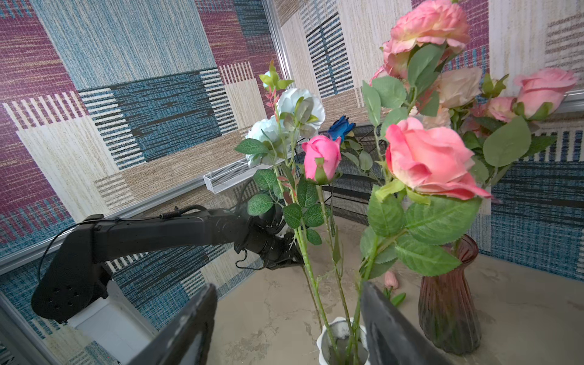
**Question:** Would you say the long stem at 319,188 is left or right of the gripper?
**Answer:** Right

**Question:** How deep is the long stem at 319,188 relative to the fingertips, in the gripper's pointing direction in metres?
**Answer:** Around 0.174 meters

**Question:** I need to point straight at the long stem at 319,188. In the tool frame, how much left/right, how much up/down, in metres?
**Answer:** 0.038 meters right / 0.040 meters down

